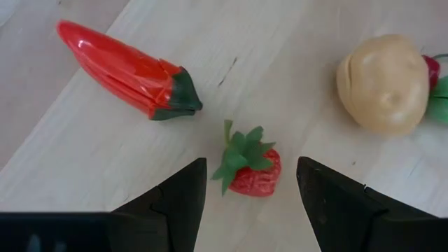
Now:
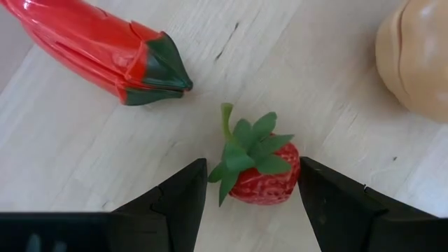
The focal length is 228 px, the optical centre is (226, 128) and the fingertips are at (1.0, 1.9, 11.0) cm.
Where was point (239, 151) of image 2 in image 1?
[237, 153]
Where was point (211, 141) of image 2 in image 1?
[213, 148]
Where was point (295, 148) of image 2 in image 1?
[276, 153]
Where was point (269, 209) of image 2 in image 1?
[259, 200]
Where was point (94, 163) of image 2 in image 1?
[120, 165]
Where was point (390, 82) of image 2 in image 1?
[347, 106]
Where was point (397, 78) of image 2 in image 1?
[351, 104]
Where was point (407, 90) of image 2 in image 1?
[358, 112]
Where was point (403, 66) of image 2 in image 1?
[353, 96]
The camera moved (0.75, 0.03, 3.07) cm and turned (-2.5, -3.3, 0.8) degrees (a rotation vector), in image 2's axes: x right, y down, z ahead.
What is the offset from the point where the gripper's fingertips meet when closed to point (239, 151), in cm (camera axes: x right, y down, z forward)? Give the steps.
Match in image 1: (237, 153)
Lens distortion: small
Without the rotation = (237, 153) rotated by (2.5, 3.3, -0.8) degrees = (250, 143)
Parallax in x = 250 - 239 = 11 px
Pixels from centre = 250 - 226 = 24 px
Depth = (focal length * move right - pixels from centre * move ahead) / parallax = (228 * 0.75 - 24 * 3.07) / 11 = (171 - 73.68) / 11 = 97.32 / 11 = 8.8 cm
Right of the camera = (x - centre x) * depth / focal length = (239 - 226) * 8.8 / 228 = 0.5 cm
Down from the camera = (y - centre y) * depth / focal length = (151 - 128) * 8.8 / 228 = 0.9 cm
Offset = (right, down, depth) - fingertips = (0.5, 0.9, 8.8) - (1.0, 1.9, 11.0) = (-0.5, -1.0, -2.2) cm
If I closed now, would that point be between the fingertips? maybe
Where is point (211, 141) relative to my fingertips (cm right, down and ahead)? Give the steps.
Match in image 1: (213, 148)
Lens distortion: small
Without the rotation = (213, 148) rotated by (2.5, 3.3, -0.8) degrees = (226, 138)
Parallax in x = 226 - 211 = 15 px
Pixels from centre = 226 - 226 = 0 px
Depth = (focal length * move right - pixels from centre * move ahead) / parallax = (228 * 0.75 - 0 * 3.07) / 15 = (171 - 0) / 15 = 171 / 15 = 11.4 cm
Right of the camera = (x - centre x) * depth / focal length = (211 - 226) * 11.4 / 228 = -0.8 cm
Down from the camera = (y - centre y) * depth / focal length = (141 - 128) * 11.4 / 228 = 0.7 cm
Offset = (right, down, depth) - fingertips = (-0.8, 0.7, 11.4) - (1.0, 1.9, 11.0) = (-1.8, -1.2, 0.4) cm
If I closed now, would that point be between the fingertips? maybe
